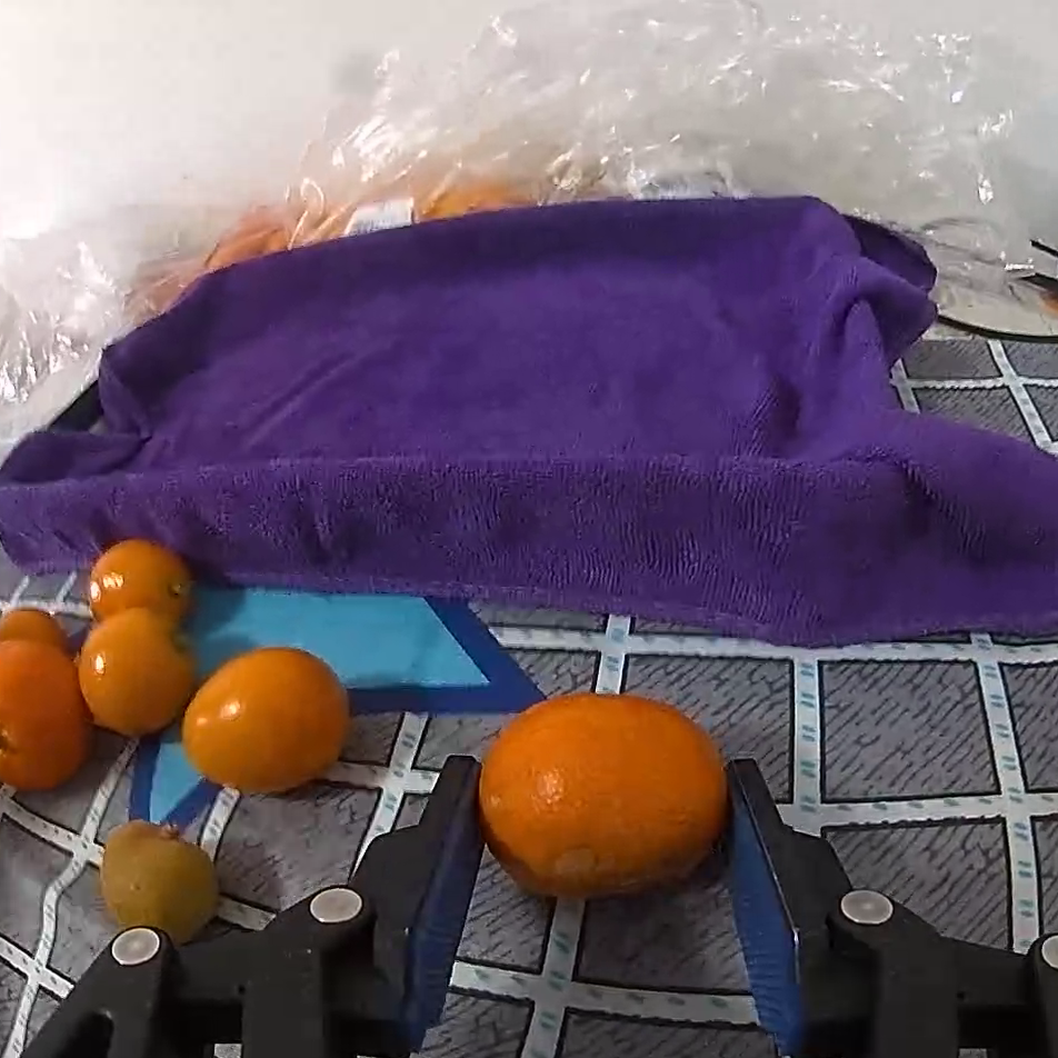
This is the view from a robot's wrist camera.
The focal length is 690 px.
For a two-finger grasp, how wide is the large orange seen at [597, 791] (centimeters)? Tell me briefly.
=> Looks like 3.8 cm.
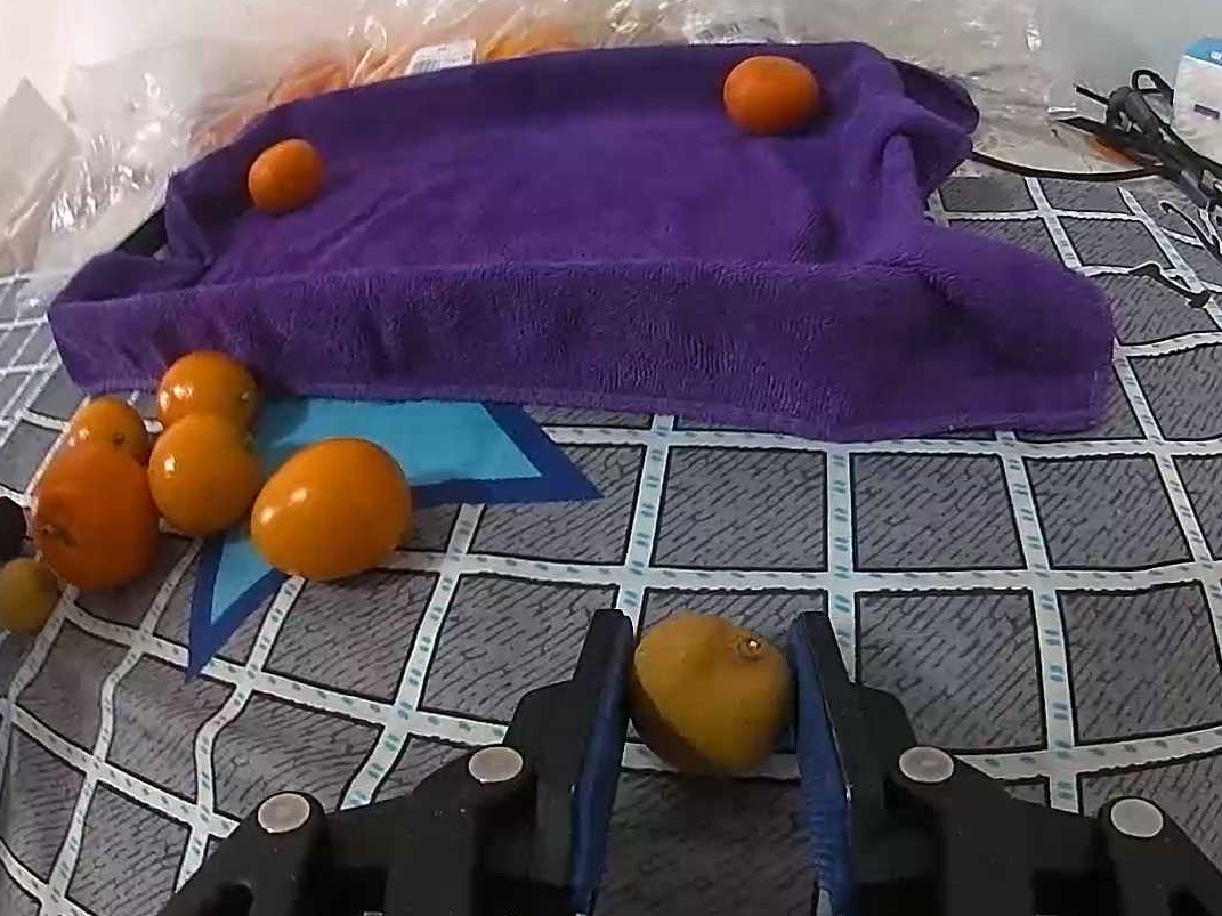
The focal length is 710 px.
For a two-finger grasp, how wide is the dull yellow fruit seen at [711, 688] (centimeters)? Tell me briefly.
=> Looks like 2.4 cm.
